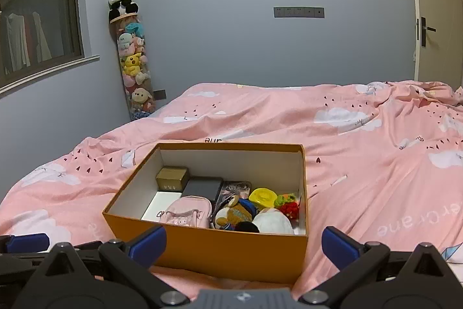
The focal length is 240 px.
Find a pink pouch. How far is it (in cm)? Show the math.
Position in the image: (185, 212)
Edges: (166, 208), (211, 213)
Span in the image = sqrt((211 - 166)^2 + (213 - 208)^2) = 45 px
Actual span: about 7.9 cm
Distance = focal length * actual span / span in the image = 240 * 7.9 / 45 = 42.1 cm
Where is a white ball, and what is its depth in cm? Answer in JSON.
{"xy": [271, 222], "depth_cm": 34.2}
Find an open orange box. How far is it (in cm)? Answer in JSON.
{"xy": [217, 250], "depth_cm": 30.9}
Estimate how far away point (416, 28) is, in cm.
135.4
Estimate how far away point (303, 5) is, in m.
1.639
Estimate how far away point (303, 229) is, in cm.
31.3
